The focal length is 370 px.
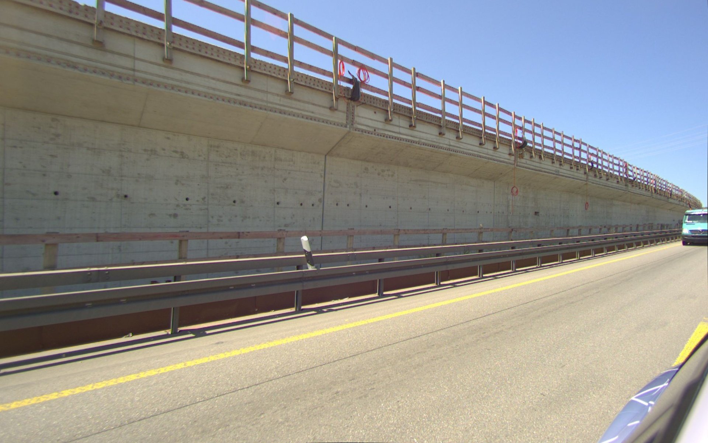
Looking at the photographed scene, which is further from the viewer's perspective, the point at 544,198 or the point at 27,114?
the point at 544,198

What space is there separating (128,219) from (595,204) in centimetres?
2987

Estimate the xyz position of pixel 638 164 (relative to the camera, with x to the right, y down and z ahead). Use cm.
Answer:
(2478, -439, 3139)

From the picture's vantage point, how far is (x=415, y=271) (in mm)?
7771

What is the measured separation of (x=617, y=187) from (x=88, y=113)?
31912 millimetres

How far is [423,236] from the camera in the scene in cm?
1377

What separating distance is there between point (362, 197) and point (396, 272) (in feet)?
15.8

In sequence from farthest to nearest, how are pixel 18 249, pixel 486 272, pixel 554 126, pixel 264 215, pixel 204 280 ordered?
pixel 554 126, pixel 486 272, pixel 264 215, pixel 204 280, pixel 18 249

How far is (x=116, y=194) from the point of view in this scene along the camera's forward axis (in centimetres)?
744

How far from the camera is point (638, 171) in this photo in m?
31.4

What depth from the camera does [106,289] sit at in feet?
24.0

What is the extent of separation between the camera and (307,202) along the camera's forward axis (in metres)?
10.5

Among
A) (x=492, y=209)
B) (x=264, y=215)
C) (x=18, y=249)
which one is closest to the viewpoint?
(x=18, y=249)

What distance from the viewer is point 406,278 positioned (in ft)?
29.5

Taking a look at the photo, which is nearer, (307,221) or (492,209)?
(307,221)

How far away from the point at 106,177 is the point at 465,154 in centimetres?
1144

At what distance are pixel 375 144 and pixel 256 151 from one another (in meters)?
3.70

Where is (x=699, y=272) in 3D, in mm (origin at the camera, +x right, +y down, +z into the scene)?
(10044, 1534, 10492)

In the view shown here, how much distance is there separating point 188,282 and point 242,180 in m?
2.66

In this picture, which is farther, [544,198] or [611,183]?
[611,183]

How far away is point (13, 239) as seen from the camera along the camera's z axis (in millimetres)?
5324

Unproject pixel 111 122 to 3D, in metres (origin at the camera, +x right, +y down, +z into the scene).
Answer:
(-4.78, -1.82, 7.35)

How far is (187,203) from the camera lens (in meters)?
8.31
